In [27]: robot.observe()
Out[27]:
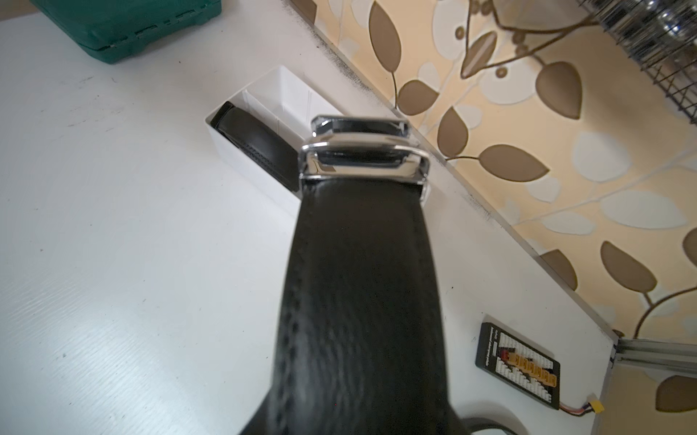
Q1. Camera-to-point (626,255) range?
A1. ~42.7 centimeters

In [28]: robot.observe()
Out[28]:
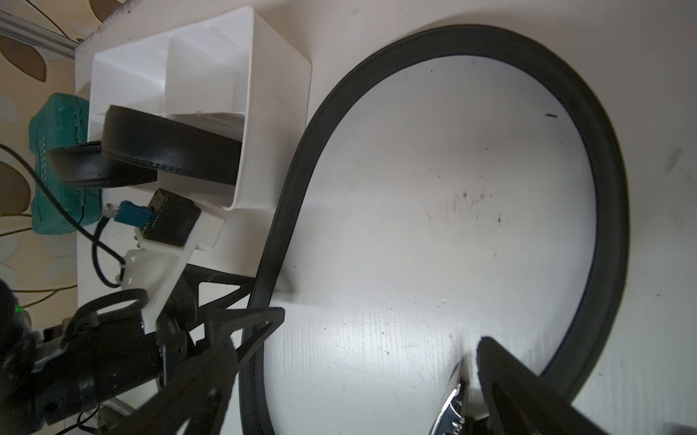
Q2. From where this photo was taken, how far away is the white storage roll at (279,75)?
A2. ~23.0 centimeters

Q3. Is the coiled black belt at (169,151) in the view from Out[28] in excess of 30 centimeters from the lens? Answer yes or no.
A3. no

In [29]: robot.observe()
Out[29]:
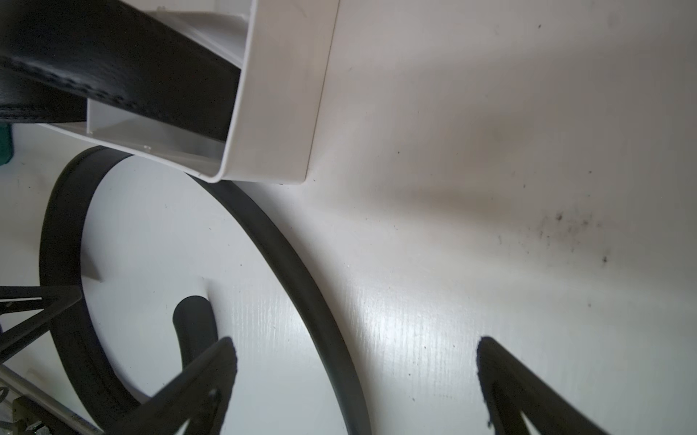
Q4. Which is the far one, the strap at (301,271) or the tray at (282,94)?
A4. the strap

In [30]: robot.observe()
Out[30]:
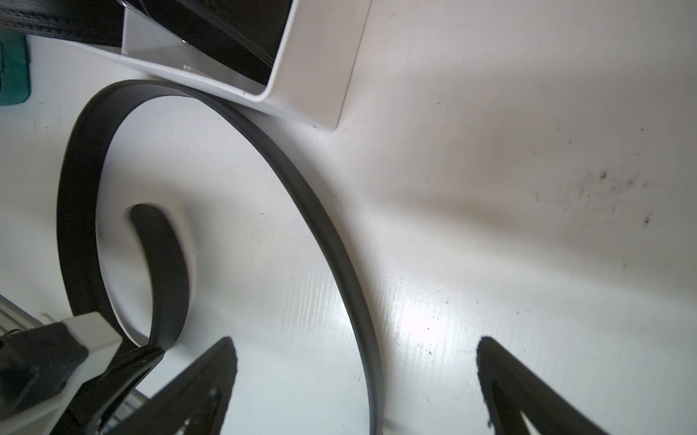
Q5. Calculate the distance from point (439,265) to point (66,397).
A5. ~26.7 centimeters

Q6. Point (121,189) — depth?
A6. ~28.5 centimeters

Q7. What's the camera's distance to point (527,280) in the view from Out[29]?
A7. ~15.0 centimeters

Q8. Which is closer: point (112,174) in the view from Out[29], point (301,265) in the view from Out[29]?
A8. point (301,265) in the view from Out[29]

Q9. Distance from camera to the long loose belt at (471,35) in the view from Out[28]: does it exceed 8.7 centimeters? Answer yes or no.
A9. yes

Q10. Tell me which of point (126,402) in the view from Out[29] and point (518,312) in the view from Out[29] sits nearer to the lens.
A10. point (518,312) in the view from Out[29]

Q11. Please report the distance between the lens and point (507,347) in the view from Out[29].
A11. ~15.6 centimeters

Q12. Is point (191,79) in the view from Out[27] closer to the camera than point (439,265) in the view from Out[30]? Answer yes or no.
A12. no

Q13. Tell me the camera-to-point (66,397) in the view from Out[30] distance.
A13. ~16.4 centimeters

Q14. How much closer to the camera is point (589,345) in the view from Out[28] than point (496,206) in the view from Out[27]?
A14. 38.4 centimeters

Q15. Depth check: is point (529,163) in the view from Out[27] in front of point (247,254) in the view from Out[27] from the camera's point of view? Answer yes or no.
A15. no

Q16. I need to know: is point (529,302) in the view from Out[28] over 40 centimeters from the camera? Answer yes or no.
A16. no

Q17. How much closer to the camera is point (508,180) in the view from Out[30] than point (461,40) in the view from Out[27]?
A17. 24.0 centimeters

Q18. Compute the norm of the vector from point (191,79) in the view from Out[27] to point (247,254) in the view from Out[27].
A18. ~32.6 centimeters

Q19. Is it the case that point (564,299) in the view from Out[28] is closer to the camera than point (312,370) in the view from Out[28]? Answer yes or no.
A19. yes

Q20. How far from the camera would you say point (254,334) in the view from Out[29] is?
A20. ~22.1 centimeters

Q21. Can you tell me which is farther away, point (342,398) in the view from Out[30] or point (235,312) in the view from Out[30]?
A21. point (235,312) in the view from Out[30]

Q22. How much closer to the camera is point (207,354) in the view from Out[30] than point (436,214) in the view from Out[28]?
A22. 12.4 centimeters

